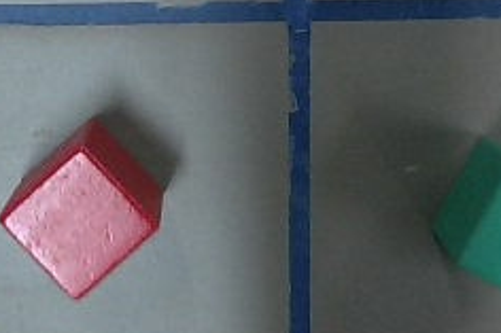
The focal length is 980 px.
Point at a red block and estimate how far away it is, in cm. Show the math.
Pixel: (88, 206)
Edges: (34, 258), (135, 162)
Size in pixels = √((135 − 34)² + (258 − 162)²) = 139 px
True size ≈ 6.2 cm
Distance = focal length × true size ÷ size in pixels = 980 × 6.2 ÷ 139 = 43.7 cm
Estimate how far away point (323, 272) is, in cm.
46.4
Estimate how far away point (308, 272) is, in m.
0.464
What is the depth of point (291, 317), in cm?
46.8
